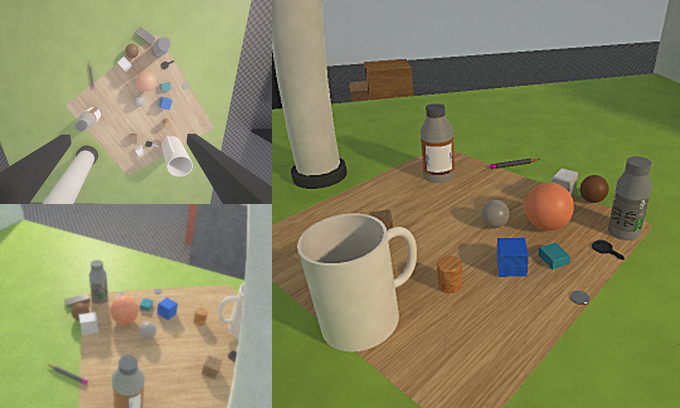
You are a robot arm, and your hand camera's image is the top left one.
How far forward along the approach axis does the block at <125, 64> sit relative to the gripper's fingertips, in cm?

That'd be 29.4 cm.

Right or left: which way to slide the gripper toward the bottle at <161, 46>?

Right for the bottle at <161, 46>.

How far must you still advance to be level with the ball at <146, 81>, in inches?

Something like 10.4 in.

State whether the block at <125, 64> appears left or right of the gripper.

Left, as far as I can tell.

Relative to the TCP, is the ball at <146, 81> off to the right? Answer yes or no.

Yes.

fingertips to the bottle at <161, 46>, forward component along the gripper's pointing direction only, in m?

Something like 0.219 m.

